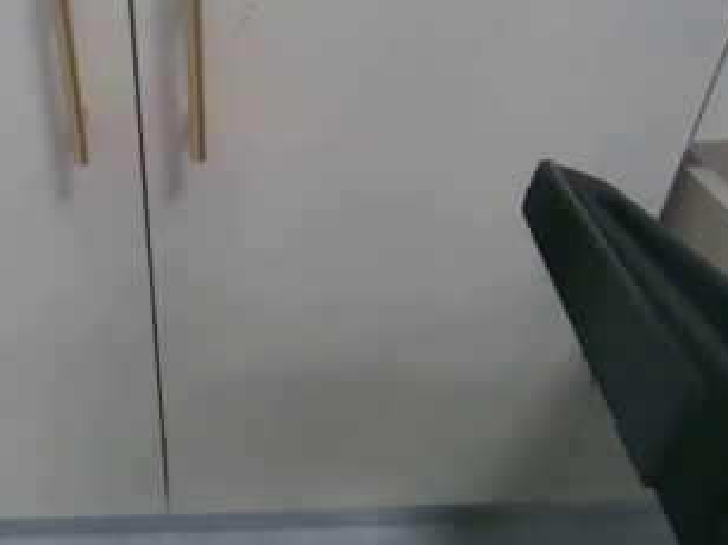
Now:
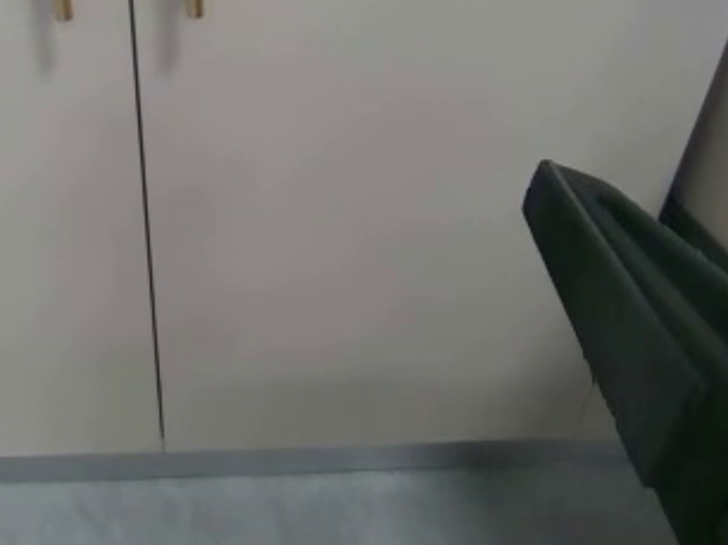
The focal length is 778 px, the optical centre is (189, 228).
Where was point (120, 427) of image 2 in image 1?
[128, 491]
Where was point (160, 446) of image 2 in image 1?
[165, 507]
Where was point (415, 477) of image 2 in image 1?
[405, 530]
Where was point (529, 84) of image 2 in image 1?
[502, 203]
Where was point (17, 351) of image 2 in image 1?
[34, 427]
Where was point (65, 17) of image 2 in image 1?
[82, 161]
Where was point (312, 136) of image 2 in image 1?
[305, 248]
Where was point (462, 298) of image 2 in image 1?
[444, 381]
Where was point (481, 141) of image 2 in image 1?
[459, 251]
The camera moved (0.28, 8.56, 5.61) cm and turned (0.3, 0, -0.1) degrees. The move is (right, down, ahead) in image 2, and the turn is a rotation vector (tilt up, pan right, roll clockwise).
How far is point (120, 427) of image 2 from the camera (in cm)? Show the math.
In image 1: (128, 491)
Lens distortion: small
Corrected for the turn = (128, 491) rotated by (-0.3, 0, 0.1) degrees = (127, 495)
Disparity in y = 495 − 427 = 68 px
Pixels from centre = 495 − 228 = 267 px
Depth = (focal length × move down − pixels from centre × move ahead) ÷ disparity = (778 × 8.56 − 267 × 5.61) ÷ 68 = (6659.68 − 1497.87) ÷ 68 = 5161.81 ÷ 68 = 75.9 cm
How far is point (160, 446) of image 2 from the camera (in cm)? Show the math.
In image 1: (165, 507)
Lens distortion: small
Corrected for the turn = (165, 507) rotated by (-0.3, 0, 0.1) degrees = (164, 512)
Disparity in y = 512 − 446 = 66 px
Pixels from centre = 512 − 228 = 284 px
Depth = (focal length × move down − pixels from centre × move ahead) ÷ disparity = (778 × 8.56 − 284 × 5.61) ÷ 66 = (6659.68 − 1593.24) ÷ 66 = 5066.44 ÷ 66 = 76.8 cm
